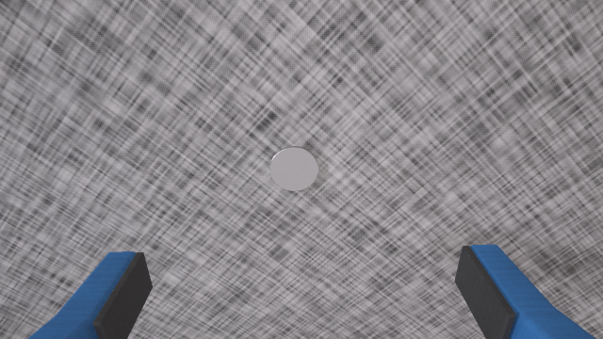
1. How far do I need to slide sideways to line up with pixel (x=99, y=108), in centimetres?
Left 8.3 centimetres.
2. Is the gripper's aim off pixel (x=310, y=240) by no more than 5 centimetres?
Yes.
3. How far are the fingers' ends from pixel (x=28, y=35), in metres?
Approx. 0.133 metres.
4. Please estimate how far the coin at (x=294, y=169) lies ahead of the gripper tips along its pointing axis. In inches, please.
Approx. 2.0 inches.
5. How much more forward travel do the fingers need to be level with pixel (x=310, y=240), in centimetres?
Approx. 5.4 centimetres.
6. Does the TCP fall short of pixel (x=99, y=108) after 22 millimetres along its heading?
Yes.
